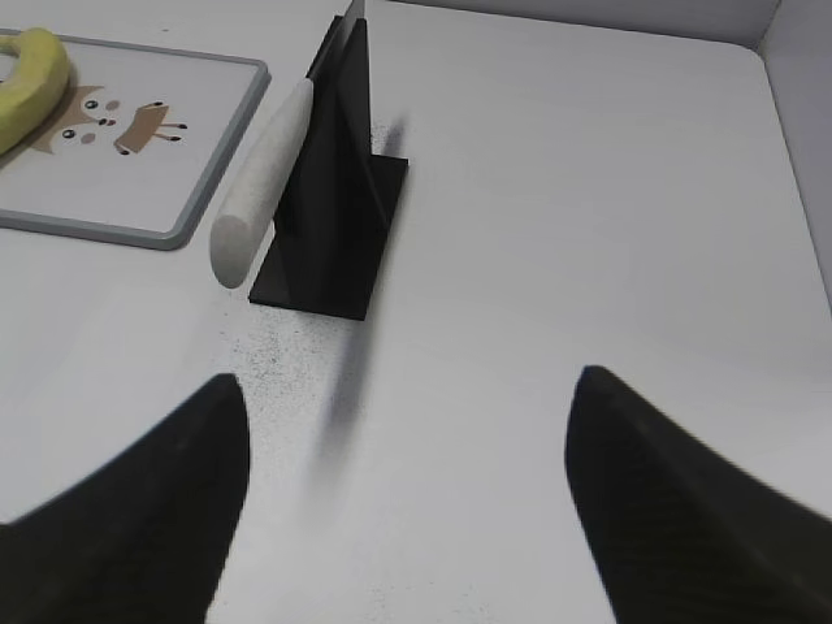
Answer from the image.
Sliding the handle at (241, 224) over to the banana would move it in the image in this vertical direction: up.
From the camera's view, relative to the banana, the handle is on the right.
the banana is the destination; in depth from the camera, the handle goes farther
